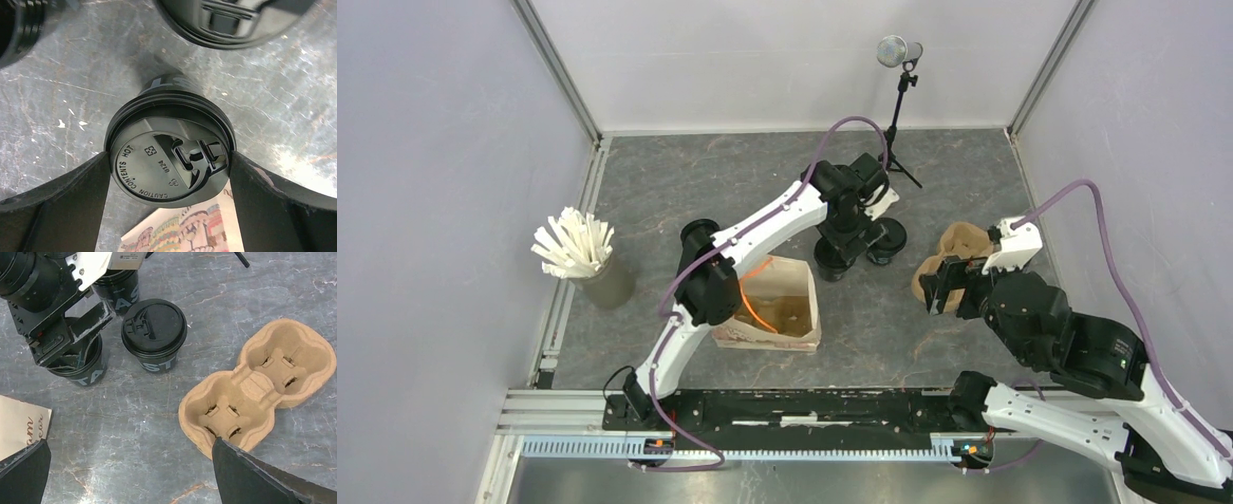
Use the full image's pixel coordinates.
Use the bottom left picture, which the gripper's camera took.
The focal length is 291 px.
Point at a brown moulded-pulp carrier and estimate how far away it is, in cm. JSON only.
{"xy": [260, 383], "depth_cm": 37.0}
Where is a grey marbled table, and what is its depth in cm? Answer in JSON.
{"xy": [139, 453], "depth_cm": 44.4}
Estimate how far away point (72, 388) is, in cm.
49.4
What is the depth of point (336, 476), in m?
0.392
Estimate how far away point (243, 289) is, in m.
0.497
